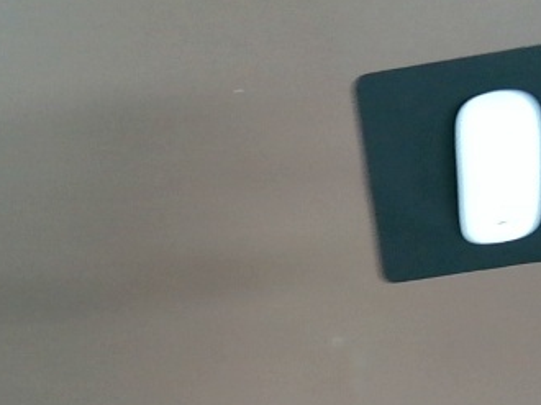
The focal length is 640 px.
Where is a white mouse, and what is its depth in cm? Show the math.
Pixel: (499, 127)
Edges: (498, 90), (505, 241)
Size in the image = sqrt((505 - 498)^2 + (241 - 90)^2) = 151 px
Physical size ≈ 11.2 cm
Depth = focal length * physical size / size in the image = 640 * 11.2 / 151 = 47.5 cm
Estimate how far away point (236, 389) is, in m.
0.56
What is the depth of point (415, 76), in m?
0.44
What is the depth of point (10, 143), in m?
0.46
